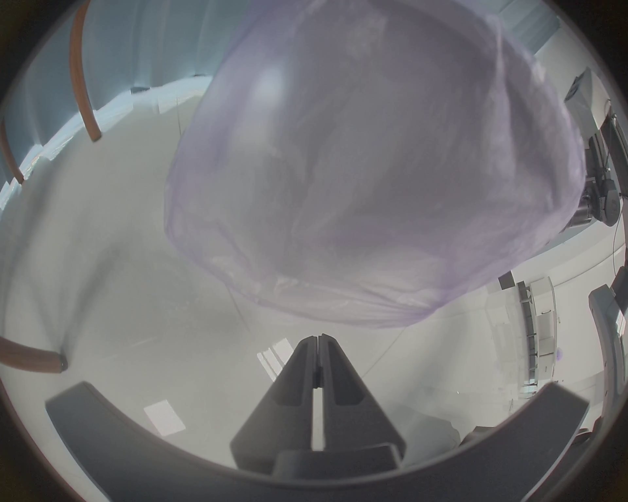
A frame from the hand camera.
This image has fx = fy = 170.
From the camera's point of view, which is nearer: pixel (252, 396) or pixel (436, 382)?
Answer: Closer: pixel (252, 396)
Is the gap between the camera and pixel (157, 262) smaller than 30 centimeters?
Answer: yes
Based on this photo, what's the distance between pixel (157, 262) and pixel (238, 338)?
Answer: They're about 13.4 centimeters apart.
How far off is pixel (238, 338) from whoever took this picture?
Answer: It's about 16.9 centimeters away.
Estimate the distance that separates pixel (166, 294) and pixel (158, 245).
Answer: approx 6.4 centimeters
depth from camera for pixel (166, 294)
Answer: About 15.2 centimeters from the camera.
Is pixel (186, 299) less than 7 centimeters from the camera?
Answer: no
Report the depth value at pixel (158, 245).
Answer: Somewhere near 16.5 centimeters.
